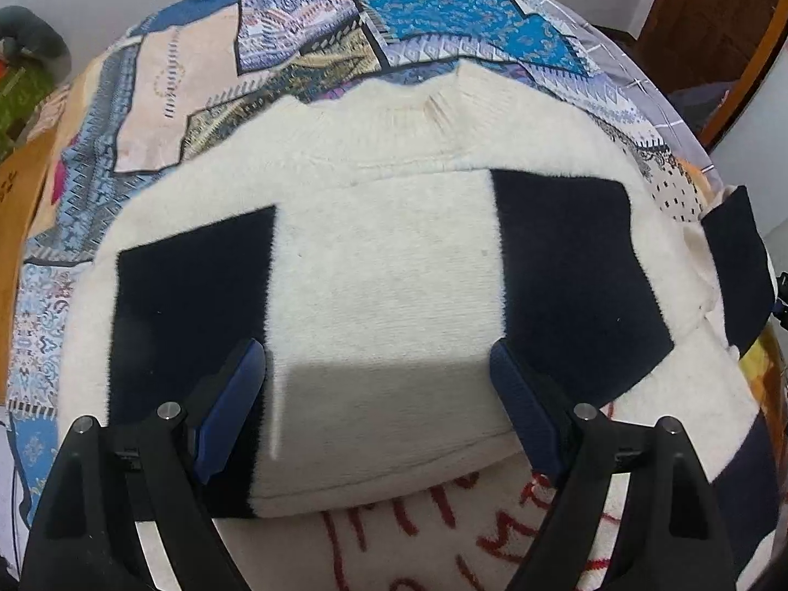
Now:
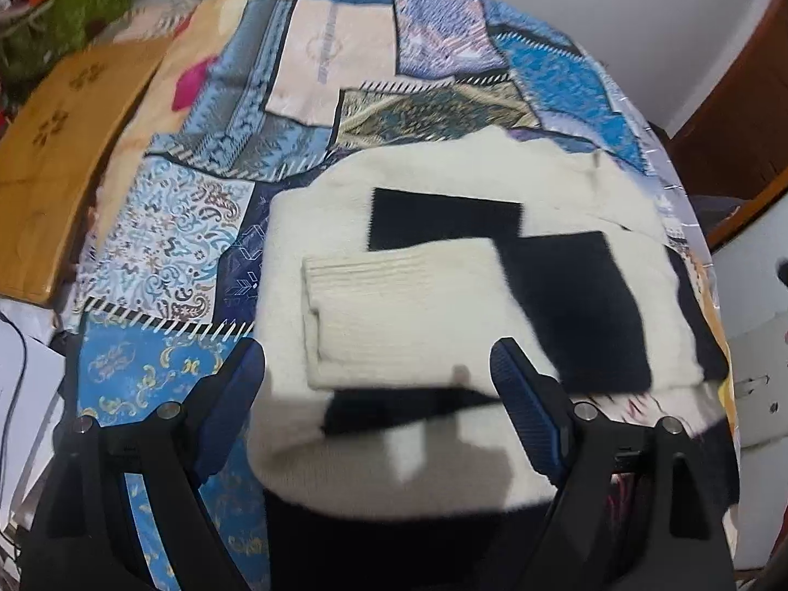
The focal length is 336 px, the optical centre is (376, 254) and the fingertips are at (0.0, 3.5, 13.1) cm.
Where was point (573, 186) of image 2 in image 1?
[401, 133]
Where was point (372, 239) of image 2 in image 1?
[116, 316]
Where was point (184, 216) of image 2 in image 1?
[44, 314]
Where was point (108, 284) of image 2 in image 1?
[16, 387]
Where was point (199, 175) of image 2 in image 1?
[55, 270]
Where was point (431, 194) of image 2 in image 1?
[169, 237]
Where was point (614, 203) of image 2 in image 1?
[484, 136]
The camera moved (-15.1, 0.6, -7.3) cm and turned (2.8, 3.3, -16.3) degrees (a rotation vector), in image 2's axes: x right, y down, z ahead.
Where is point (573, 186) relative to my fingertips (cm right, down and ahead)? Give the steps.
Match in image 1: (401, 133)
Lens distortion: too large to triangulate
Estimated depth: about 24.8 cm
Right of the camera: about 16.9 cm
Down from the camera: about -5.8 cm
Offset = (right, down, depth) - fingertips = (16.9, -5.8, 24.8) - (0.0, 3.5, 13.1) = (16.9, -9.3, 11.7) cm
If I closed now, would that point be between the fingertips? no
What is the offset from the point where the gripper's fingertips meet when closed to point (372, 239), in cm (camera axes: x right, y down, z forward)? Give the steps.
Match in image 1: (116, 316)
Lens distortion: too large to triangulate
Estimated depth: about 20.4 cm
Right of the camera = (x - centre x) * depth / focal length = (372 - 376) * 20.4 / 336 = -0.2 cm
Down from the camera = (y - centre y) * depth / focal length = (239 - 254) * 20.4 / 336 = -0.9 cm
Offset = (right, down, depth) - fingertips = (-0.2, -0.9, 20.4) - (0.0, 3.5, 13.1) = (-0.2, -4.4, 7.3) cm
If I closed now, would that point be between the fingertips? no
